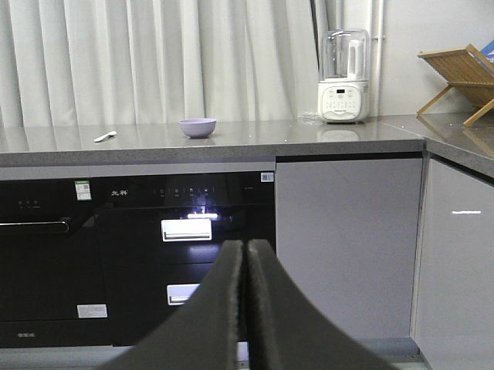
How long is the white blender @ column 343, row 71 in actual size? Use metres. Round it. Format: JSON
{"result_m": 0.37}
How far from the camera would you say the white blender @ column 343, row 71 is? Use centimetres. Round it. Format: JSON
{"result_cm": 158}
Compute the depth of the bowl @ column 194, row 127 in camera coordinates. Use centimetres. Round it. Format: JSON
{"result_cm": 129}
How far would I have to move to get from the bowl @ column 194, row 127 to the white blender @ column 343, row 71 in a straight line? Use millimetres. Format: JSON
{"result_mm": 693}
